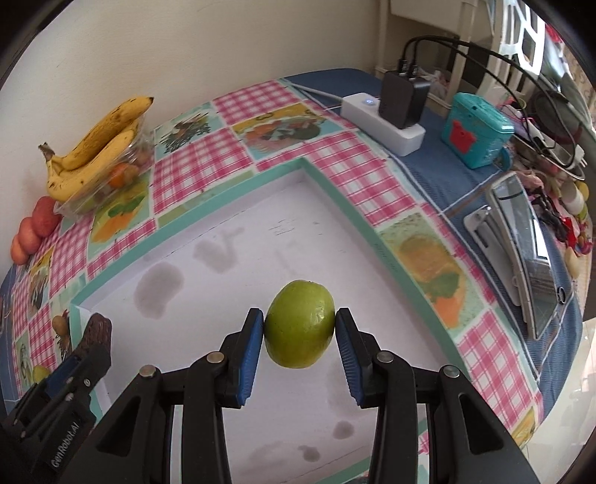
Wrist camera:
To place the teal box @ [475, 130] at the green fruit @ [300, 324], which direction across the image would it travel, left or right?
left
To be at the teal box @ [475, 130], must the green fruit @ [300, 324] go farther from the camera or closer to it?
farther
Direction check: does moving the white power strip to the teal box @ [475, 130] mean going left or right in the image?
right
